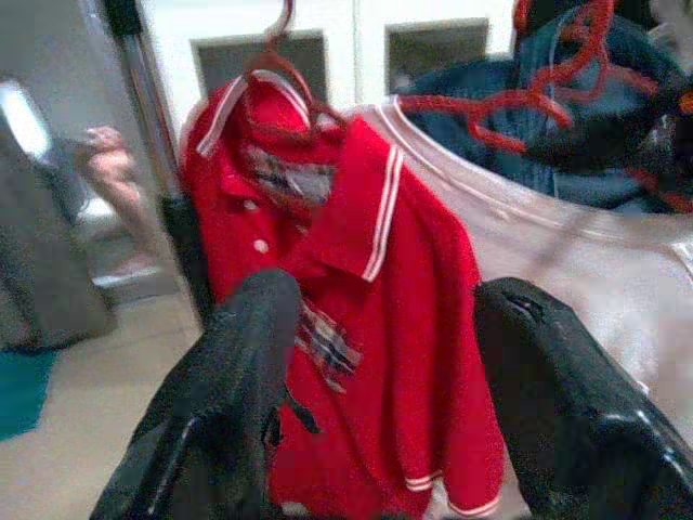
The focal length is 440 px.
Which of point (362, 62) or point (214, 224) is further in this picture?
point (362, 62)

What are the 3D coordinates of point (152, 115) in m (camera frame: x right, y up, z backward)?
(-0.152, 0.110, -0.336)

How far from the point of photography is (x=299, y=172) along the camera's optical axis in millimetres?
387

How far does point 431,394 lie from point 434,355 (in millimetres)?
40

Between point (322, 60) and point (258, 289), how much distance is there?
2.870ft

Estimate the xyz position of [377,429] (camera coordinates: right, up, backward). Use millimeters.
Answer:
(27, -169, -436)

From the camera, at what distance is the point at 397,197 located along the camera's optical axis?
315 mm

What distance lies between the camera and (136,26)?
11.79 inches

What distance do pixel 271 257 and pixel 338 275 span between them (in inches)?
3.80

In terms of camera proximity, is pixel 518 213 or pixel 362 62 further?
pixel 362 62

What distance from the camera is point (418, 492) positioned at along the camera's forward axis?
433 mm

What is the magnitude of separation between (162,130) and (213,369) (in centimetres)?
32.8

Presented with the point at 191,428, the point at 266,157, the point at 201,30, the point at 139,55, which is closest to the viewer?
the point at 191,428

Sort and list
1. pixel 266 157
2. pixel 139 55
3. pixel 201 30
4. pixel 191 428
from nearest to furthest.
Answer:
pixel 191 428 < pixel 139 55 < pixel 266 157 < pixel 201 30

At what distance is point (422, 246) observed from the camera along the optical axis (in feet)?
1.06

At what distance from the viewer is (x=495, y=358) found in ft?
0.29

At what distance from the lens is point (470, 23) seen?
2.995 ft

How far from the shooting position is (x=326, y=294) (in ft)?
1.33

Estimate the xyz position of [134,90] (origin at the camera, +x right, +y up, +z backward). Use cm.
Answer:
(-15.9, 12.4, -32.4)

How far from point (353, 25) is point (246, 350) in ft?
2.95

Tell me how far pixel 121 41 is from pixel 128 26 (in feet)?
0.04

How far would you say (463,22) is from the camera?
90.7 centimetres

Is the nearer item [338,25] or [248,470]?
[248,470]
